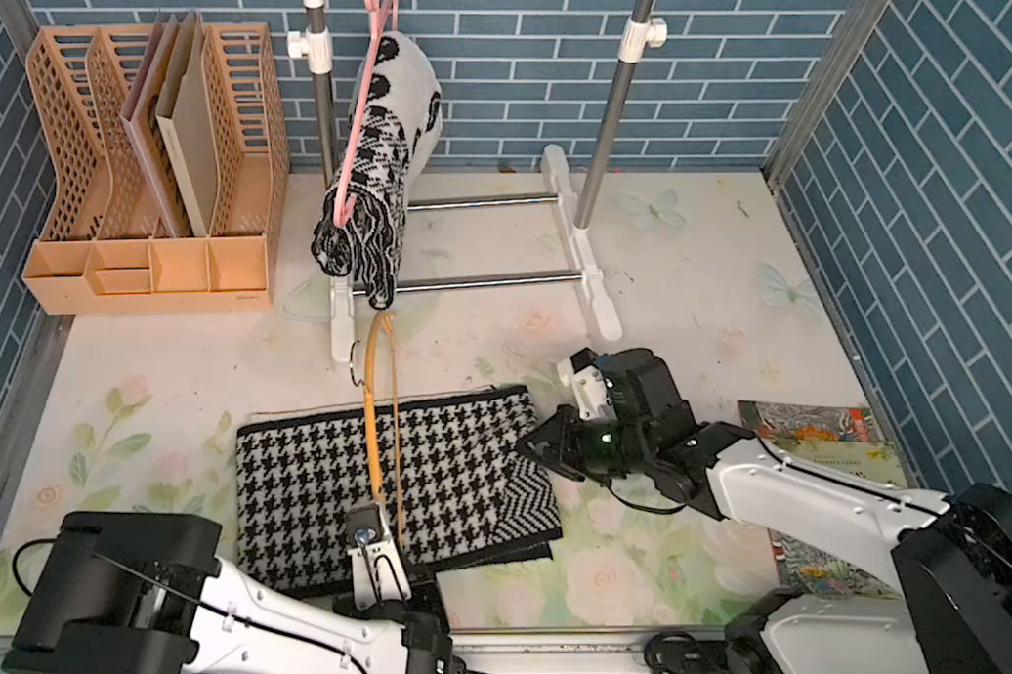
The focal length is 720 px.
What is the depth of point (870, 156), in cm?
103.4
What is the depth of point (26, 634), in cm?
43.5
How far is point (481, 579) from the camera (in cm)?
81.8
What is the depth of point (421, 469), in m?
0.881
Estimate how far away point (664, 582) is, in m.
0.820
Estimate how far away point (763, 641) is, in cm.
64.8
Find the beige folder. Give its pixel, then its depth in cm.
(189, 136), 89.2 cm
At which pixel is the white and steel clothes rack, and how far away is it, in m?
(314, 52), 0.798 m
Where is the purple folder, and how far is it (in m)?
(156, 43), 0.959 m
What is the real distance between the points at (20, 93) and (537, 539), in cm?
93.8
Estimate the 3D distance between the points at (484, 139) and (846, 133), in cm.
55.2
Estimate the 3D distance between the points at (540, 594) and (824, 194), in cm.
77.6
